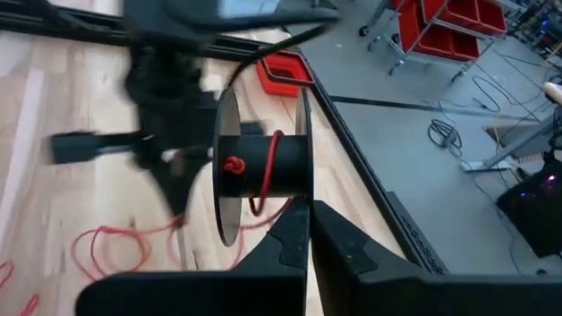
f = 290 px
Operator: Of the spot at pixel (469, 52) and the spot at pixel (437, 186), which has the smaller depth?
Robot: The spot at pixel (437, 186).
Operator: How far from the camera would you say the spot at pixel (499, 132) is?
Robot: 299 cm.
Operator: Find the distance between the spot at pixel (489, 27) and the camera.
Robot: 292 cm.
Operator: Give the depth of the spot at pixel (442, 71) relative to the camera.
Robot: 360 cm.
Operator: For this image, determine the depth of the spot at pixel (500, 170).
Robot: 253 cm.
Operator: Give me the direct distance from the spot at pixel (499, 132) to the spot at pixel (442, 71).
Robot: 106 cm.
Operator: Work out how far the spot at pixel (152, 76) is from the camera's viewpoint.
Robot: 23 cm.
Operator: how far is it the spot at pixel (152, 76) to the spot at pixel (469, 52)
Robot: 384 cm.
